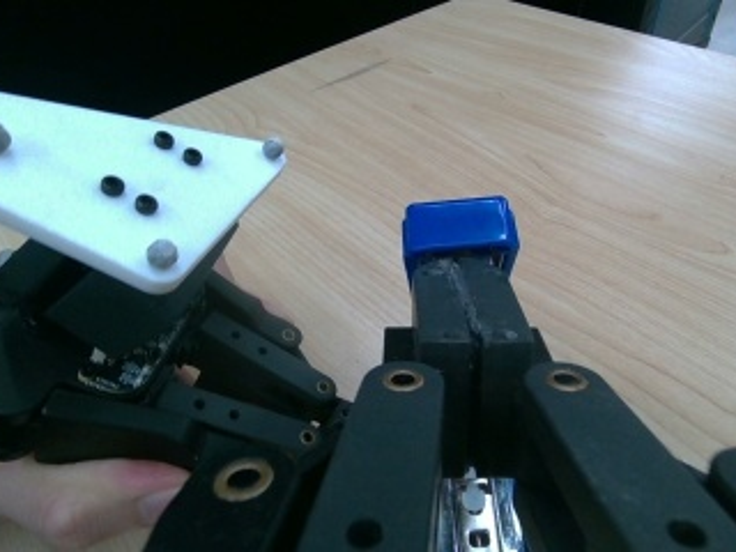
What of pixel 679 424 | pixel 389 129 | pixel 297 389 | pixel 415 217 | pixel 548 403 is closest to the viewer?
pixel 548 403

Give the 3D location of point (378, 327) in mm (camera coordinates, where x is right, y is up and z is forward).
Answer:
(6, -26, 252)

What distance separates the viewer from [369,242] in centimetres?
29.8

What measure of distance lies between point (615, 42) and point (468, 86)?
0.528 ft

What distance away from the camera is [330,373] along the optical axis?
0.236 m

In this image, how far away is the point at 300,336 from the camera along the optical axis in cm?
17.8

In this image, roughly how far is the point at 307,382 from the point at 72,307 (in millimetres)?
71

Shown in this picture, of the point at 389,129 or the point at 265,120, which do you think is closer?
the point at 389,129

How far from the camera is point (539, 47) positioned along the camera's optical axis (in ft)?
1.531

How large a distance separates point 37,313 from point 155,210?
0.174ft

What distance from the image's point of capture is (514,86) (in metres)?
0.416

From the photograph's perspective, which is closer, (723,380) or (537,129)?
(723,380)

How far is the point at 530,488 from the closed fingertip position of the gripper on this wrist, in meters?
0.047

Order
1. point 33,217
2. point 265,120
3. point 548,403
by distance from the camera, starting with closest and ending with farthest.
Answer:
point 548,403
point 33,217
point 265,120

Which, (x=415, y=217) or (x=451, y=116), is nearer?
(x=415, y=217)

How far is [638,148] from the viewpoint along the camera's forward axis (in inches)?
12.99

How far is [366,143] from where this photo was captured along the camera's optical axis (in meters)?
0.378

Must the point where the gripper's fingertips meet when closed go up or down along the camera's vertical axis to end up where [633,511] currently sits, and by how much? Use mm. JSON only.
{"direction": "down", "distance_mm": 17}

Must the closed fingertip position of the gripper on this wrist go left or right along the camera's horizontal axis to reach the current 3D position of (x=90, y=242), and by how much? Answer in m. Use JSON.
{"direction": "left", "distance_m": 0.067}

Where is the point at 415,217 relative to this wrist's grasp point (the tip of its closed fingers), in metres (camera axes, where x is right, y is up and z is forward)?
(-0.006, 0.022, 0.025)

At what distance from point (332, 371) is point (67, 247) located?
16.0 cm

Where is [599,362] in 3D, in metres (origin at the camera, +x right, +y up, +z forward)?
(0.105, -0.039, 0.219)

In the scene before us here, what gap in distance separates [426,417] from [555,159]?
31.3cm

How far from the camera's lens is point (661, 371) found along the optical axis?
0.210 meters

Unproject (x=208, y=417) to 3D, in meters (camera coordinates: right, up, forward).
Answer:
(-0.044, -0.039, 0.142)

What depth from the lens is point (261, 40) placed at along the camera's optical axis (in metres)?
0.794

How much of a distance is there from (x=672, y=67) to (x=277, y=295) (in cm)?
38.7
